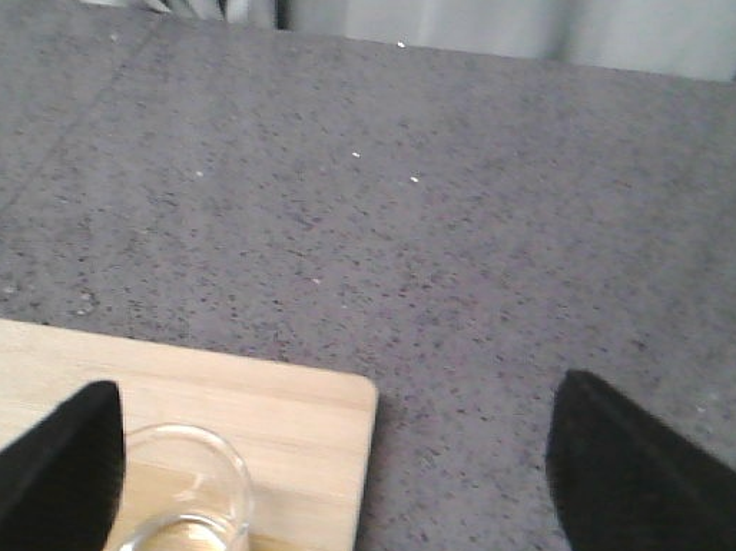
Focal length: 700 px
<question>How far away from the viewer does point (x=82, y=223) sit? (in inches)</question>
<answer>around 14.5 inches</answer>
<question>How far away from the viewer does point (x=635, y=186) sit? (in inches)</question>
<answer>around 16.6 inches</answer>
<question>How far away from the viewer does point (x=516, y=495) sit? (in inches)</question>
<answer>around 11.0 inches</answer>
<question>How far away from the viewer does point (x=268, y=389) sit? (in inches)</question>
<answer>around 11.1 inches</answer>
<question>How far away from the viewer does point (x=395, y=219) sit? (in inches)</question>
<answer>around 15.3 inches</answer>
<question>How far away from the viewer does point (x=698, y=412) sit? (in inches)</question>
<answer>around 12.3 inches</answer>
